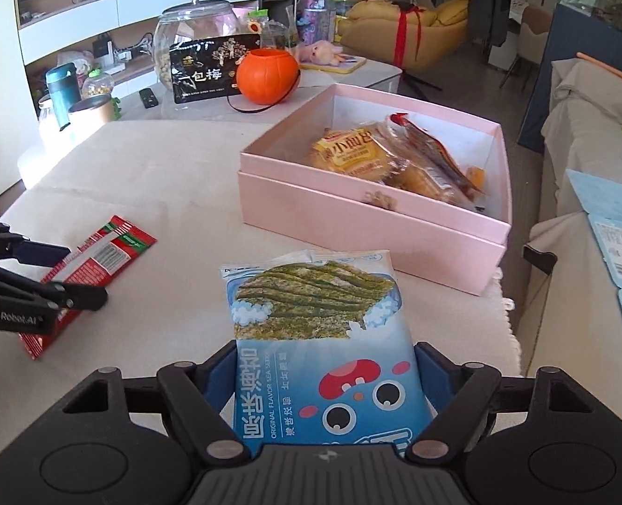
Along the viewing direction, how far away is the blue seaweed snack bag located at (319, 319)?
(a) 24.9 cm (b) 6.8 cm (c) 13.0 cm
c
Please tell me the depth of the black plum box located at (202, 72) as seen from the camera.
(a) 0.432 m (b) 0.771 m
b
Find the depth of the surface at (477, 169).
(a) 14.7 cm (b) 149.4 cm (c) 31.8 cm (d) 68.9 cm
c
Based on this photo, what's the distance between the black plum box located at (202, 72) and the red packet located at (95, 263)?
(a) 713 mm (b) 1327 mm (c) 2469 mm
a
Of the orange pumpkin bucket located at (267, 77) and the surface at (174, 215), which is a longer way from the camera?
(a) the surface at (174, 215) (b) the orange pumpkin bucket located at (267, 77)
b
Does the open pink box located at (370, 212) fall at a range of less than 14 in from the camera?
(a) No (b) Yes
b
